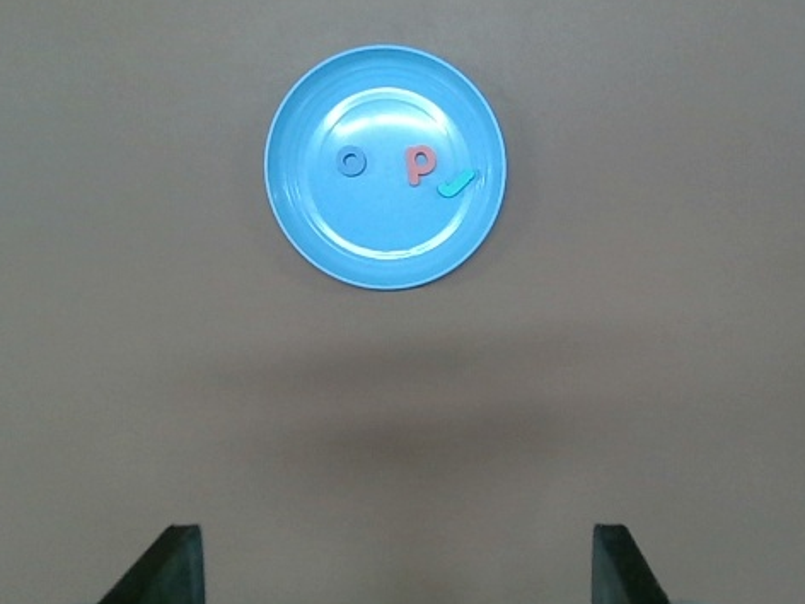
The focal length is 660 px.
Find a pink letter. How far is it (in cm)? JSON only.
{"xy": [415, 169], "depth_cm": 56.0}
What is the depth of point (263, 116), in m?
0.558
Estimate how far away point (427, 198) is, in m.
0.566
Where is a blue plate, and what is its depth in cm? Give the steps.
Position in the image: (386, 145)
Opposite edges: (385, 46), (385, 289)
Size in pixels = 289 - 46 = 243 px
Physical size ≈ 19.9 cm
Distance = focal length · physical size / size in pixels = 660 · 19.9 / 243 = 54.0 cm
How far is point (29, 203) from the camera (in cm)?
56.4
